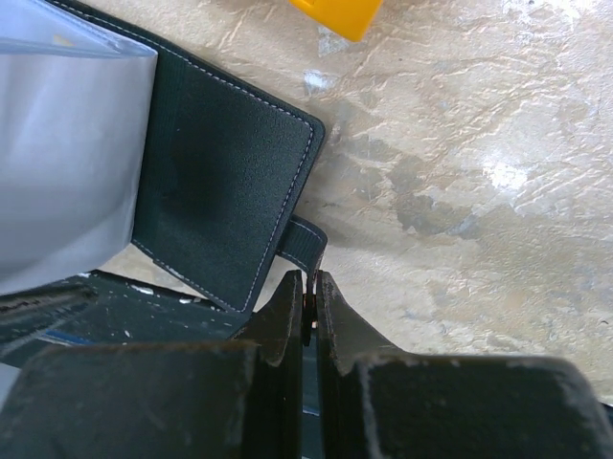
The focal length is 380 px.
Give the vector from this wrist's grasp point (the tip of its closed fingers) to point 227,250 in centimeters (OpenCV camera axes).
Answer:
(-3.7, -1.1, 1.6)

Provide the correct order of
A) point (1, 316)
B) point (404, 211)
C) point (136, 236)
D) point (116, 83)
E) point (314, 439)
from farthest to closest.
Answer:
point (314, 439) → point (136, 236) → point (404, 211) → point (116, 83) → point (1, 316)

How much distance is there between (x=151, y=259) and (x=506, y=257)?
0.538 ft

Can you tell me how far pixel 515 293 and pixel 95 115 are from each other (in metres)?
0.18

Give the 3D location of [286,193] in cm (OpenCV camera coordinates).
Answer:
(-1.1, -1.6, 14.7)

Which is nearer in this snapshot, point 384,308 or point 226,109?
point 226,109

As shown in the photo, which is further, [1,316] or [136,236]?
[136,236]

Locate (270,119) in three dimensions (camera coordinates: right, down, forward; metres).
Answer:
(-0.016, -0.042, 0.137)

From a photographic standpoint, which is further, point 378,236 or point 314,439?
point 314,439

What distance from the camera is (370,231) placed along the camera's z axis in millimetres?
166

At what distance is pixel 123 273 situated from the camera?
0.21m

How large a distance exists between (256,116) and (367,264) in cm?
8.2

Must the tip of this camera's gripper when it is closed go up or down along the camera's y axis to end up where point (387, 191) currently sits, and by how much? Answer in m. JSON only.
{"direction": "up", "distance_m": 0.036}

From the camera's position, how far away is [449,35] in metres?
0.12

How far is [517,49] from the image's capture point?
12.1 centimetres

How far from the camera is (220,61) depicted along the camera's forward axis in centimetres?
14.2

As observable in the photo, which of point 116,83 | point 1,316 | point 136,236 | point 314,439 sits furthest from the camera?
point 314,439

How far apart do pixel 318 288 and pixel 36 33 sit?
0.459 feet

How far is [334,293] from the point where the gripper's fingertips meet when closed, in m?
0.03

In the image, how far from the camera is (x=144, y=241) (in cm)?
18.2

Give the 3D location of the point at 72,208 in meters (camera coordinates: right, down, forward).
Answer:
(-0.093, -0.010, 0.143)

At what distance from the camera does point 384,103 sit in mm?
138

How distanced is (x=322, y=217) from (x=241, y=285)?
0.157ft

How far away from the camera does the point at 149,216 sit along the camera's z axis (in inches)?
6.82

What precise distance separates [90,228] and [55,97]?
5.7 centimetres

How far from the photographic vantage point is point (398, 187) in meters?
0.15

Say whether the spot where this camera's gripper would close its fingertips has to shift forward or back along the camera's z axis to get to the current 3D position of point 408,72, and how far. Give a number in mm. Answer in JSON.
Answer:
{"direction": "back", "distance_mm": 19}
